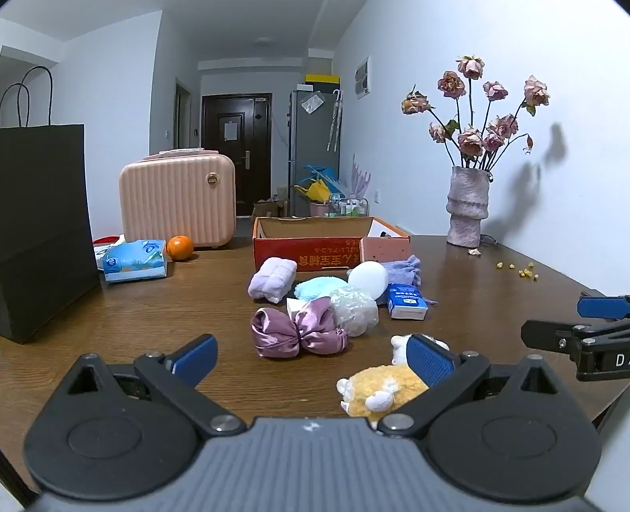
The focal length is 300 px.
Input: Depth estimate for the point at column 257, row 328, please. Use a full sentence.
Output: From the viewpoint of this photo, the point at column 257, row 328 is 0.32 metres away.
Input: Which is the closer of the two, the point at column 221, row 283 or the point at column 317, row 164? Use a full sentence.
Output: Out of the point at column 221, row 283 and the point at column 317, row 164, closest to the camera is the point at column 221, row 283.
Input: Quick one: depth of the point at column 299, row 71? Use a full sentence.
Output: The z-distance from the camera to the point at column 299, row 71 is 4.20 metres.
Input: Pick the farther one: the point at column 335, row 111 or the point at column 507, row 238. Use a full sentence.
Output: Between the point at column 335, row 111 and the point at column 507, row 238, the more distant from the lens is the point at column 335, row 111.
